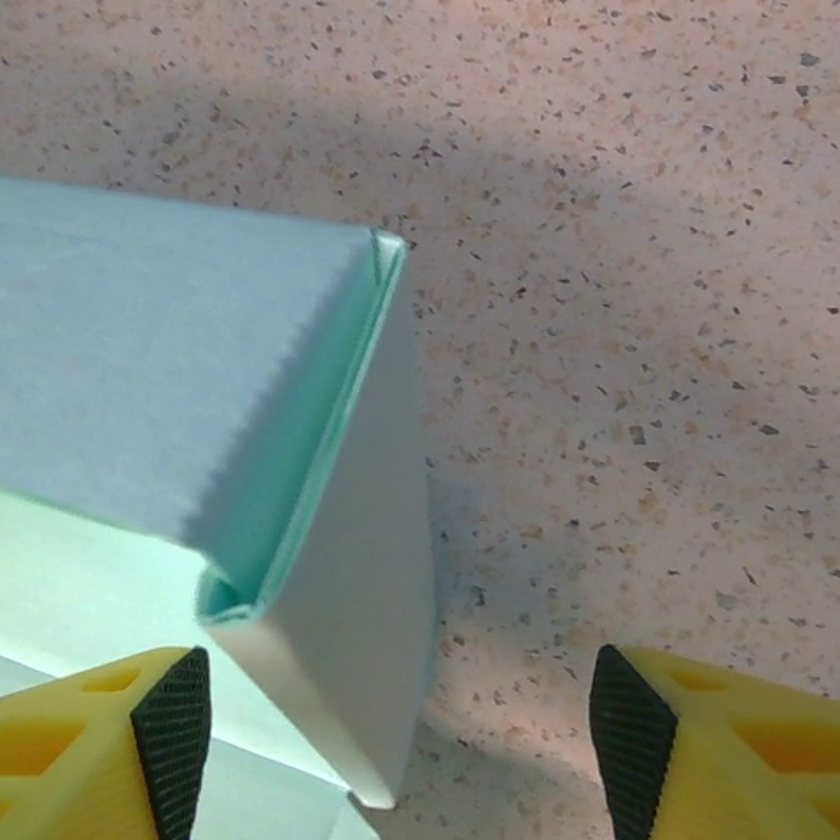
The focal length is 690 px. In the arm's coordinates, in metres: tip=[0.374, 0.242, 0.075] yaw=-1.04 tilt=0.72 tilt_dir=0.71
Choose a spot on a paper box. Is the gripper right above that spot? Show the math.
Paper box: pixel (126, 419)
Where the gripper would land: (440, 653)
Error right in the image ≈ -0.016 m
Error up in the image ≈ 0.024 m
Image right, in the arm's axes = (cos(yaw), sin(yaw)) = (cos(-1.04), sin(-1.04)) = (0.506, -0.862)
Image up, in the arm's axes = (-sin(yaw), cos(yaw)) = (0.862, 0.506)
Move = error right × image right + error up × image up = -0.016 × (0.506, -0.862) + 0.024 × (0.862, 0.506) = (0.013, 0.026) m
New position = tip + move = (0.374, 0.242) + (0.013, 0.026) = (0.387, 0.268) m
Length of the move = √(0.013² + 0.026²) = 0.029 m
Lined up (within 0.02 m)? 0.029 ≥ 0.02, so no
